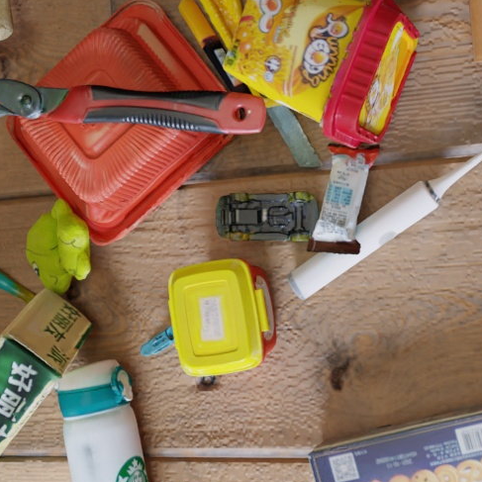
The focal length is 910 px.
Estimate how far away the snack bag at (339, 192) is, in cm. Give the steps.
Edge pixels: (354, 148), (332, 253)
Physical span ≈ 8.9 cm
Span in pixels = sqrt((354 - 332)^2 + (253 - 148)^2) = 107 px
Depth = focal length * physical span / span in pixels = 910 * 8.9 / 107 = 75.7 cm
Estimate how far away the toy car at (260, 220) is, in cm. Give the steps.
Edge pixels: (215, 216), (318, 216)
Physical span ≈ 8.9 cm
Span in pixels = 318 - 215 = 103 px
Depth = focal length * physical span / span in pixels = 910 * 8.9 / 103 = 78.6 cm
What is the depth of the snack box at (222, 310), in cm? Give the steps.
Edge pixels: (220, 259), (220, 375)
Physical span ≈ 9.8 cm
Span in pixels = 375 - 259 = 116 px
Depth = focal length * physical span / span in pixels = 910 * 9.8 / 116 = 76.9 cm
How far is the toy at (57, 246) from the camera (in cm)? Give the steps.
Edge pixels: (57, 199), (57, 294)
Physical span ≈ 8.6 cm
Span in pixels = 294 - 199 = 95 px
Depth = focal length * physical span / span in pixels = 910 * 8.6 / 95 = 82.4 cm
